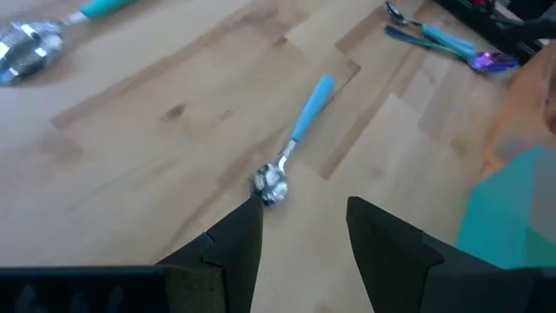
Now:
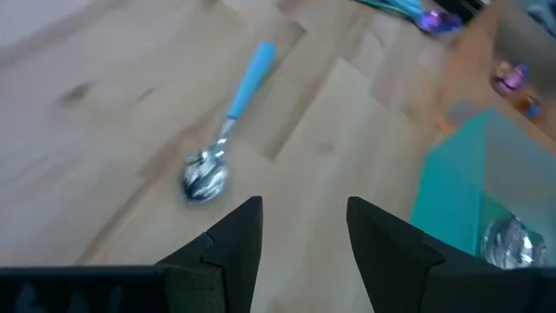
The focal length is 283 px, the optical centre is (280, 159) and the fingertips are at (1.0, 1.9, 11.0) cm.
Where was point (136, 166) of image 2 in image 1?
[214, 174]
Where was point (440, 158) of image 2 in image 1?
[487, 191]
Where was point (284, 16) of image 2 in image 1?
[342, 55]
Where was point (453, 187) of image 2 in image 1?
[498, 218]
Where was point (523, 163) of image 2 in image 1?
out of view
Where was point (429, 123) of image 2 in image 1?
[479, 157]
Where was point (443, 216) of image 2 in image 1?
[487, 244]
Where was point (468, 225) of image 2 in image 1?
[512, 253]
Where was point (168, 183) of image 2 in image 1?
[239, 190]
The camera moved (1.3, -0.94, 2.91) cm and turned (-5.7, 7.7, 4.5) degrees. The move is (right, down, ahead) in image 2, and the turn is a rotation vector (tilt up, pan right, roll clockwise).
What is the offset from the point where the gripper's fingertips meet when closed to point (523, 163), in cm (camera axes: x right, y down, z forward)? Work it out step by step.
Match in image 1: out of view, so can't triangulate
Depth by eye ~ 25.0 cm
Right of the camera ~ 21.8 cm
Down from the camera ~ 0.4 cm
Offset = (right, down, depth) - fingertips = (21.8, 0.4, 25.0) - (1.0, 1.9, 11.0) = (20.8, -1.5, 14.0) cm
If I closed now, would that point be between the fingertips? no
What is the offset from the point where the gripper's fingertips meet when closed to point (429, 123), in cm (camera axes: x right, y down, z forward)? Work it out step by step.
Match in image 1: (479, 157)
Lens distortion: small
Without the rotation = (479, 157) rotated by (5.7, -7.7, -4.5) degrees = (426, 117)
Parallax in y = 117 - 123 = -6 px, too small to triangulate
Depth by eye ~ 30.9 cm
Right of the camera ~ 16.5 cm
Down from the camera ~ -4.0 cm
Offset = (right, down, depth) - fingertips = (16.5, -4.0, 30.9) - (1.0, 1.9, 11.0) = (15.5, -5.9, 19.9) cm
If I closed now, would that point be between the fingertips? no
